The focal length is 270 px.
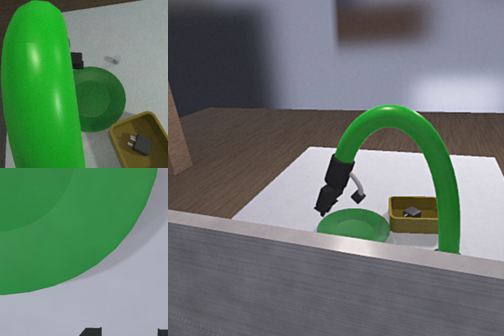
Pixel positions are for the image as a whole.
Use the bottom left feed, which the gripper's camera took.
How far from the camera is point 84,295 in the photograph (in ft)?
0.838

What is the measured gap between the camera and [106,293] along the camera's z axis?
0.253 metres

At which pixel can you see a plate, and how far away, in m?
(11,196), 0.192 m

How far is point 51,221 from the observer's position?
0.657 ft

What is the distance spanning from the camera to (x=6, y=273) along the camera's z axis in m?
0.221

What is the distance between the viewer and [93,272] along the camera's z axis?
238 millimetres
